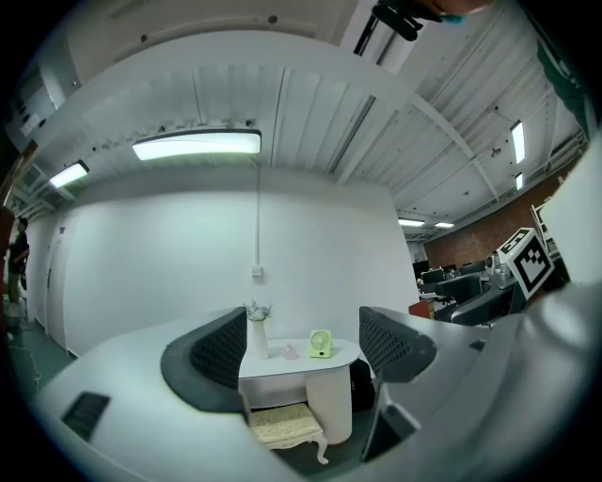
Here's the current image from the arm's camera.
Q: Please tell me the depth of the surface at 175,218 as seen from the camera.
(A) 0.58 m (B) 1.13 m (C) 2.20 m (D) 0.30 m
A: B
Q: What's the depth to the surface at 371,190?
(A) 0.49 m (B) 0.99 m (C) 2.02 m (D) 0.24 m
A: C
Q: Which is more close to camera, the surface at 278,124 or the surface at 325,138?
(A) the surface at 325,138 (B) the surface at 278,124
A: B
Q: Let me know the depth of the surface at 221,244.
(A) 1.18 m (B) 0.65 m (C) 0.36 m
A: A
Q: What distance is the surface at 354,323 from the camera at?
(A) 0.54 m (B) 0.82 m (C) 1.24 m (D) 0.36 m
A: C
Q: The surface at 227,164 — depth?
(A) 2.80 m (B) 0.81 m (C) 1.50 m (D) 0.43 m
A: C
